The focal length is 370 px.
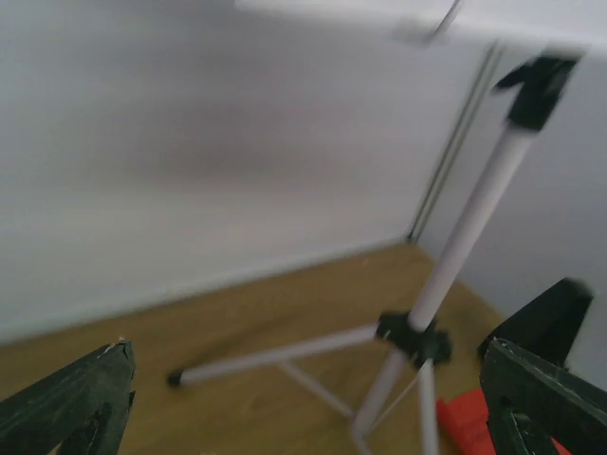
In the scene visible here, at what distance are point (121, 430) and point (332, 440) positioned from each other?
45.0 centimetres

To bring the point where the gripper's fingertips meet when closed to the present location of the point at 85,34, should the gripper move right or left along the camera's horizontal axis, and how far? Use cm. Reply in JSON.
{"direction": "left", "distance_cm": 22.8}

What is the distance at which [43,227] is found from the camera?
1.550 feet

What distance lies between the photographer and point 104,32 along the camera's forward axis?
395 millimetres

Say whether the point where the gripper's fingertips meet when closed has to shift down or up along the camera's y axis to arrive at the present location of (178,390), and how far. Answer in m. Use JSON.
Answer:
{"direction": "down", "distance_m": 0.175}

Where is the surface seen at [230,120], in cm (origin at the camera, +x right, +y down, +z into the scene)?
(-10.2, -15.9, 53.3)

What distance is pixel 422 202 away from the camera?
0.936 metres

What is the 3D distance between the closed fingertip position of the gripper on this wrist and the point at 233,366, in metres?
0.404

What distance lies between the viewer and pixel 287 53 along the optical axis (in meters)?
0.521

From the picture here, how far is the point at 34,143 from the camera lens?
417 mm

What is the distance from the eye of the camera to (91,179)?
18.62 inches

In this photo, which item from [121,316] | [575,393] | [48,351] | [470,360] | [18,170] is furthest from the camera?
[470,360]

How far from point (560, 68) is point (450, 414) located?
0.453m

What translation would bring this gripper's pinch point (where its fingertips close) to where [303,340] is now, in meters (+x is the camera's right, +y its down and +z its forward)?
(0.001, 0.143, 0.507)

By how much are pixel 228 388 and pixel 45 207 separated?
332 millimetres

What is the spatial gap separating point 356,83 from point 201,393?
528 mm

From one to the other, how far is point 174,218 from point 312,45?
32.8 centimetres

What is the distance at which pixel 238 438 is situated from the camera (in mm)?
452

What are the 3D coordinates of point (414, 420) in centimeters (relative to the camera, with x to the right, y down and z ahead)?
(16.0, 26.8, 52.3)

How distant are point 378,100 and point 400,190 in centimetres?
25.6

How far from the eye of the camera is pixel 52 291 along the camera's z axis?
1.737 ft

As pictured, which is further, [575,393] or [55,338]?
[55,338]

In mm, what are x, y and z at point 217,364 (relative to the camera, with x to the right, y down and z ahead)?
(-121, 191, 533)

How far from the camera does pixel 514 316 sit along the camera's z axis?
0.619m

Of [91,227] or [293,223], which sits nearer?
[91,227]

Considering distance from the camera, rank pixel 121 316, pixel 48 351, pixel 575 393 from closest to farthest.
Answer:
1. pixel 575 393
2. pixel 48 351
3. pixel 121 316

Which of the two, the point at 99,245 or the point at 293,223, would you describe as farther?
the point at 293,223
